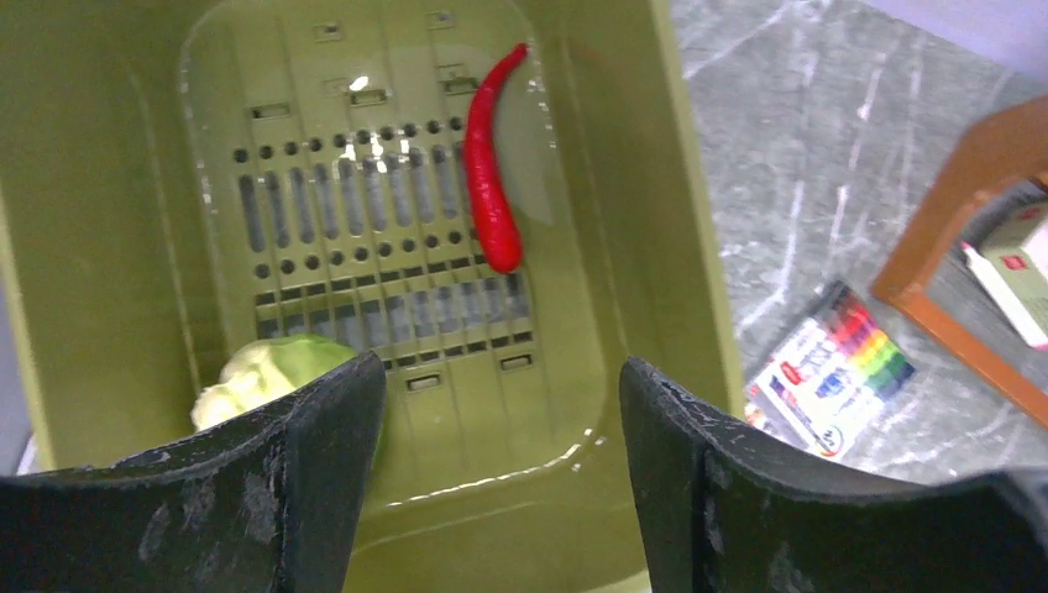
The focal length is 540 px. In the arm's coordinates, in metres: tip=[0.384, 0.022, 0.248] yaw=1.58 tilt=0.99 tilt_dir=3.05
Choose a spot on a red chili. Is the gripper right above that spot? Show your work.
Red chili: at (492, 215)
Where the gripper would land: (463, 353)
Error right in the picture ≈ 0.015 m
Error up in the picture ≈ 0.088 m
Picture right, in the arm's axes = (cos(yaw), sin(yaw)) = (cos(1.58), sin(1.58)) = (-0.009, 1.000)
Picture up, in the arm's axes = (-sin(yaw), cos(yaw)) = (-1.000, -0.009)
Move = error right × picture right + error up × picture up = 0.015 × (-0.009, 1.000) + 0.088 × (-1.000, -0.009) = (-0.088, 0.014) m
New position = tip + move = (0.384, 0.022) + (-0.088, 0.014) = (0.296, 0.036) m
Length of the move = √((-0.088)² + 0.014²) = 0.089 m
Lined up (within 0.02 m)? 0.089 ≥ 0.02, so no
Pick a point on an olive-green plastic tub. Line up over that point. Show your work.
Olive-green plastic tub: at (234, 210)
Where the gripper would land: (463, 353)
Error right in the picture ≈ -0.152 m
Error up in the picture ≈ 0.090 m
Picture right, in the arm's axes = (cos(yaw), sin(yaw)) = (cos(1.58), sin(1.58)) = (-0.009, 1.000)
Picture up, in the arm's axes = (-sin(yaw), cos(yaw)) = (-1.000, -0.009)
Move = error right × picture right + error up × picture up = -0.152 × (-0.009, 1.000) + 0.090 × (-1.000, -0.009) = (-0.089, -0.153) m
New position = tip + move = (0.384, 0.022) + (-0.089, -0.153) = (0.295, -0.131) m
Length of the move = √((-0.089)² + (-0.153)²) = 0.177 m
Lined up before the move (within 0.02 m)? 0.177 ≥ 0.02, so no
